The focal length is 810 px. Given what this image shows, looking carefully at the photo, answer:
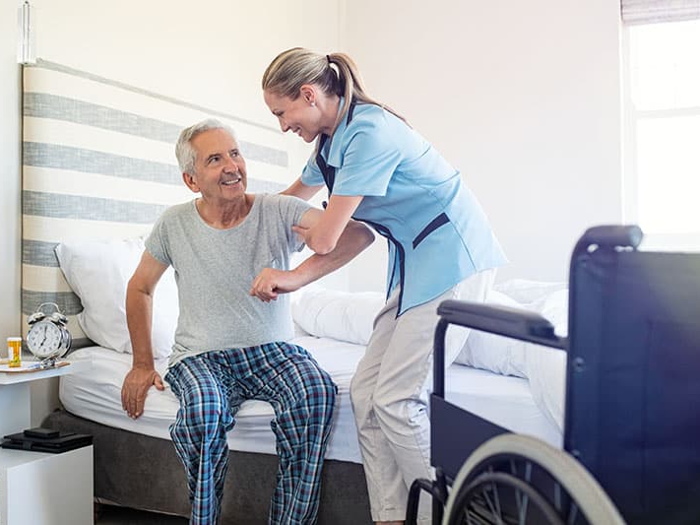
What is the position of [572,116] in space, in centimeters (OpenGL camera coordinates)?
(110, 72, -404)

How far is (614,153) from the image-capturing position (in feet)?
13.0

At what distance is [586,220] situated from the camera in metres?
4.02

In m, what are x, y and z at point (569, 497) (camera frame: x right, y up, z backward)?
(0.26, -0.28, -0.97)

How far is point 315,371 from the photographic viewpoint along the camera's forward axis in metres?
2.04

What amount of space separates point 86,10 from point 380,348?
158 cm

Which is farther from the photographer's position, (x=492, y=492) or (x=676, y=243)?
(x=676, y=243)

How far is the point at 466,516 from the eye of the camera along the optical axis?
1168 mm

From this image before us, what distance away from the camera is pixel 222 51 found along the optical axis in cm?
343

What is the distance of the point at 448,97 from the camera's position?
427 centimetres

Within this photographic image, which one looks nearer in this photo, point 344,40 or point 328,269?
point 328,269

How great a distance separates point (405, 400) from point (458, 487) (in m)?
0.70

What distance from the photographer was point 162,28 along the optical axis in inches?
121

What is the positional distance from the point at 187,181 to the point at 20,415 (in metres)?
0.84

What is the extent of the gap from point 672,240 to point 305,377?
2.66 meters

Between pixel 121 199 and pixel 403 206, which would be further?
pixel 121 199

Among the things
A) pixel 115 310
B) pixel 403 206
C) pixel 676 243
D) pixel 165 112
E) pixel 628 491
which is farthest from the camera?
pixel 676 243

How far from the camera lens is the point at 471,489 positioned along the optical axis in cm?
110

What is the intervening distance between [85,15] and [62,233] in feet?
2.48

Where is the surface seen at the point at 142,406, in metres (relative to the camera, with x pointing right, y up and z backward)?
(-0.57, -0.40, -2.22)

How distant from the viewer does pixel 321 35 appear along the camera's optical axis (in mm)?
4291

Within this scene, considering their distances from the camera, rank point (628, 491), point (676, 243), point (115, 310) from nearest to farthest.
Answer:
point (628, 491) < point (115, 310) < point (676, 243)

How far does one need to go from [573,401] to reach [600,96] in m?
3.27
